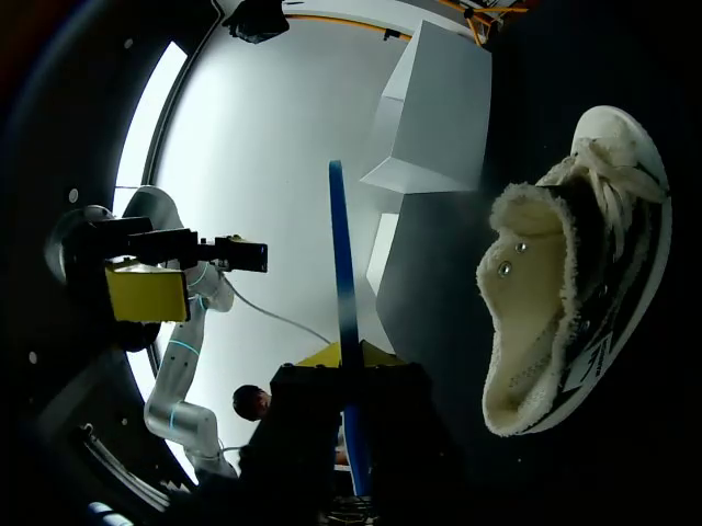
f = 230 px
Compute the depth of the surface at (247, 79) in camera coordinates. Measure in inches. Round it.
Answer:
Maybe 46 inches.
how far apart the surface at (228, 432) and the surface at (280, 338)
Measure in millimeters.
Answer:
That's roughly 1647 millimeters.
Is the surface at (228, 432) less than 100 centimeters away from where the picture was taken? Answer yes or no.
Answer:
no
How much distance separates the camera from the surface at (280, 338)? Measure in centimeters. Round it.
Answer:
That's 160 centimeters.
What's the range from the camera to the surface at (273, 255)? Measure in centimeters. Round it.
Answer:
I'd say 150 centimeters.
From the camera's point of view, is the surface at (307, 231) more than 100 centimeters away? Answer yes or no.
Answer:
yes
